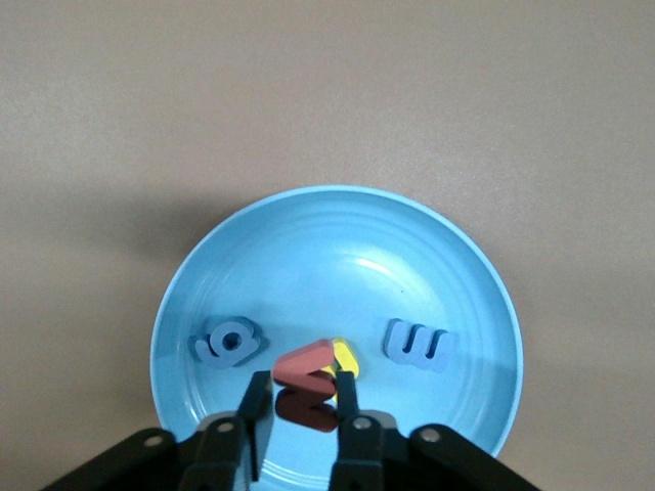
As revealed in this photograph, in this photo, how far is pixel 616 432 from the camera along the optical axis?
0.775ft

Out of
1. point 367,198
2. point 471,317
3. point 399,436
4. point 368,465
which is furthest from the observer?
point 471,317

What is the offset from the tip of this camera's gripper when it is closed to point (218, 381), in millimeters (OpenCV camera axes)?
(-54, 18, 65)

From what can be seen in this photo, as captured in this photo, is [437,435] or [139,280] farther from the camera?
[139,280]

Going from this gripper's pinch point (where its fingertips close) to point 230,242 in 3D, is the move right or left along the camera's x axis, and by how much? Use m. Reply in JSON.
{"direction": "left", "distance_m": 0.042}

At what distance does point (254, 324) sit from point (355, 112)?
0.436ft

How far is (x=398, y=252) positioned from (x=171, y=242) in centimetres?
12.9

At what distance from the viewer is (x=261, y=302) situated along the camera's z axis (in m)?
0.226

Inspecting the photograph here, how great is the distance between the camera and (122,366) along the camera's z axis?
23.4 cm

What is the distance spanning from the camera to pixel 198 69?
216 mm

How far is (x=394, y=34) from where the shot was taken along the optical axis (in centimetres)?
21.4

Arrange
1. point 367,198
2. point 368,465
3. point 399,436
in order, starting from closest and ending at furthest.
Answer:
point 368,465
point 399,436
point 367,198

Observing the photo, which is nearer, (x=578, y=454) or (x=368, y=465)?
(x=368, y=465)

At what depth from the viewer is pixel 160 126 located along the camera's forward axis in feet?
0.719

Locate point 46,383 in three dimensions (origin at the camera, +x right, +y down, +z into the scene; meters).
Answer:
(-0.169, 0.081, 0.235)

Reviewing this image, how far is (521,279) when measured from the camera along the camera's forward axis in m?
0.227

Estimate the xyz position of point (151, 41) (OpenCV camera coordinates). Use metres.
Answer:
(-0.097, -0.112, 0.214)

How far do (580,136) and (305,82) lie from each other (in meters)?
0.156

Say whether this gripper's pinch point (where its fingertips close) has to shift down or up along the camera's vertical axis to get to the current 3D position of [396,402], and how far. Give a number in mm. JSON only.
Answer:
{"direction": "down", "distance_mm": 32}

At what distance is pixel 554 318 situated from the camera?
0.753 feet

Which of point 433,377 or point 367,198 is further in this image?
point 433,377

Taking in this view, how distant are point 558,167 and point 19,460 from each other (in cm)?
36.3

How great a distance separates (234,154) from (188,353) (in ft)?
0.376

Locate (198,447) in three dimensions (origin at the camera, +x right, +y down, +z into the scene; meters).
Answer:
(-0.037, 0.056, 0.110)

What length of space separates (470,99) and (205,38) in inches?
5.86

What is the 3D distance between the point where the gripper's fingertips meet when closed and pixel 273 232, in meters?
0.088

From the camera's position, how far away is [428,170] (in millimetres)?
221
